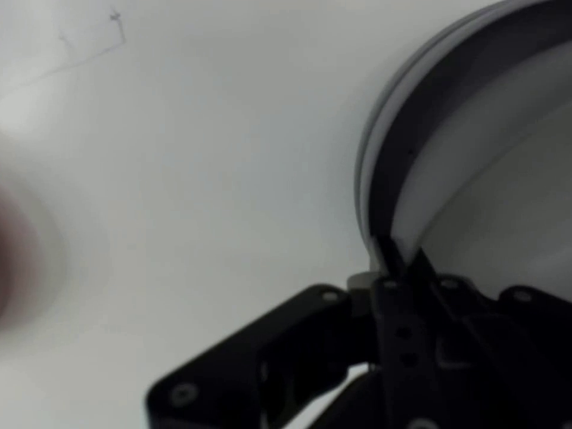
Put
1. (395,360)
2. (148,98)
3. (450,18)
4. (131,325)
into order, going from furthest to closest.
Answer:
(131,325)
(148,98)
(450,18)
(395,360)

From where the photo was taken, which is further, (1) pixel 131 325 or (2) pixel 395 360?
(1) pixel 131 325

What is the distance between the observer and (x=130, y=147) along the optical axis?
0.935 feet

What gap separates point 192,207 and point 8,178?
0.116 meters

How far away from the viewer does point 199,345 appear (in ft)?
1.107

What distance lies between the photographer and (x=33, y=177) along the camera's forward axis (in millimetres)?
293

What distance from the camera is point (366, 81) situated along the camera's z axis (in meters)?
0.266

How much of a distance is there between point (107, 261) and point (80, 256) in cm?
1.8

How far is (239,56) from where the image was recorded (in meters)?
0.264

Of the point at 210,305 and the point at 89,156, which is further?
the point at 210,305

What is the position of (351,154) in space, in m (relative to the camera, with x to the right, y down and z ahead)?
(0.043, -0.039, 0.282)

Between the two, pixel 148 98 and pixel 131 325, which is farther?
pixel 131 325

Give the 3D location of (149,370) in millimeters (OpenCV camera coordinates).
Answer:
(-105, 120, 347)

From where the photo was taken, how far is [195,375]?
9.2 cm

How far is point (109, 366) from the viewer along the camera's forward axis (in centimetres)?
34.6

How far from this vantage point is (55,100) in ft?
0.906

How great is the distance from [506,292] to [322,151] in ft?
0.586

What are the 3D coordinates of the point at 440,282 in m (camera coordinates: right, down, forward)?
(0.046, 0.020, 0.125)

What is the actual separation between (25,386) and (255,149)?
0.855 ft

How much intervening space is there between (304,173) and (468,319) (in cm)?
19.6

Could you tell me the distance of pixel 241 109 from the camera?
27.5 cm

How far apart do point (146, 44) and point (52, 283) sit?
17.8 cm

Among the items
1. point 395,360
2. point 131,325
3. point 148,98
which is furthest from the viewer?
point 131,325
